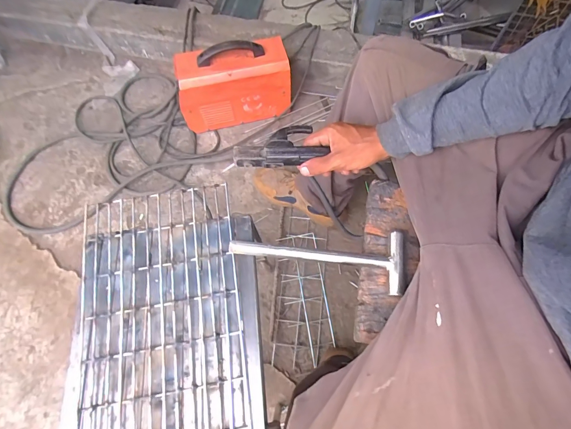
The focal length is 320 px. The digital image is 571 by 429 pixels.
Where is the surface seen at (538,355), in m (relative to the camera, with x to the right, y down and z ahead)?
(0.240, 0.133, 0.300)

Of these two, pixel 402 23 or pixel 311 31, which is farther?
pixel 402 23

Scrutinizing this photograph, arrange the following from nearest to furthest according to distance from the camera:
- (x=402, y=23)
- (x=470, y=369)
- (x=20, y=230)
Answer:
(x=470, y=369), (x=20, y=230), (x=402, y=23)

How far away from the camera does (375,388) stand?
332mm

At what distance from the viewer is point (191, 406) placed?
42.2 cm

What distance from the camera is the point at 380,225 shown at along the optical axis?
0.487 meters

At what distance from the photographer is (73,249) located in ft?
3.061

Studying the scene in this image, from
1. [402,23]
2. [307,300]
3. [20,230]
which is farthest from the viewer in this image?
[402,23]

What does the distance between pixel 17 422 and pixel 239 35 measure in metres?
1.201

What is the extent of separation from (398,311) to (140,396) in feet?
1.129

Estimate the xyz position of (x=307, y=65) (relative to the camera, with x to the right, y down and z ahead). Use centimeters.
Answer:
(7.4, -48.0, 101.1)

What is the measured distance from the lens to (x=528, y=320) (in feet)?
1.034

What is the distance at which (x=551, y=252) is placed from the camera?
28.0 cm

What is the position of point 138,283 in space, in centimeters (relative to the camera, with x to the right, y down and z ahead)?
(-21.3, 10.0, 48.2)

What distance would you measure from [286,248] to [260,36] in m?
0.890

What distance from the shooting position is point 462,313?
0.339 meters

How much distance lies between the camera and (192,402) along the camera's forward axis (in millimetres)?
424

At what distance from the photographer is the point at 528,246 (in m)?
0.310

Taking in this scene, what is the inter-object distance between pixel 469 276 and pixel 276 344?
56.6cm

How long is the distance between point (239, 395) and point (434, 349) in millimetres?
248

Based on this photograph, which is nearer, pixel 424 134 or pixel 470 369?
pixel 470 369

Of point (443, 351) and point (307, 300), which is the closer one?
point (443, 351)

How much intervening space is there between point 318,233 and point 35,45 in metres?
1.240
